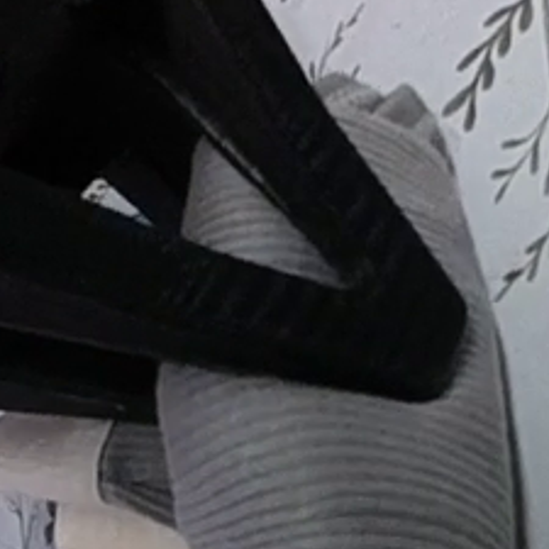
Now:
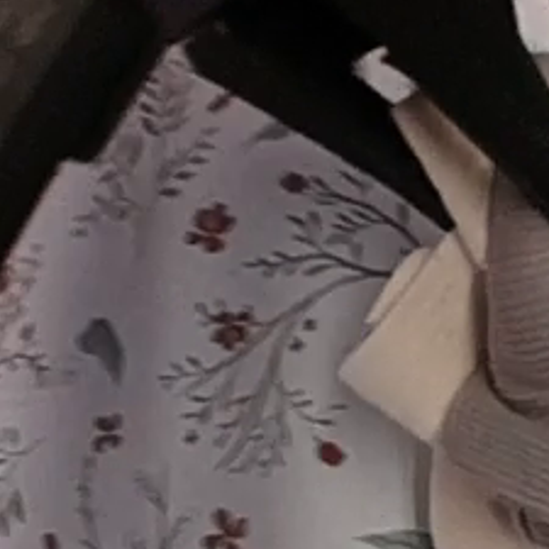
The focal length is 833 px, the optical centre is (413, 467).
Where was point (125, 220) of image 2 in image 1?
out of view
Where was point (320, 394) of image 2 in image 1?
hidden
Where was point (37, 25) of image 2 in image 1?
moved
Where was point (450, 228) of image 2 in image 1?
moved
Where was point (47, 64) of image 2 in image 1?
moved
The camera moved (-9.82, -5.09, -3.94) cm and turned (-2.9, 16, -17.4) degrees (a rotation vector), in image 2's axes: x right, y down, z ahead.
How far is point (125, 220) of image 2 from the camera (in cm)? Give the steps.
In image 1: out of view, so can't triangulate
Estimated depth ≈ 25.2 cm
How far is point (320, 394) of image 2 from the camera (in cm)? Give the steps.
In image 1: hidden, so can't triangulate
Estimated depth ≈ 21.2 cm
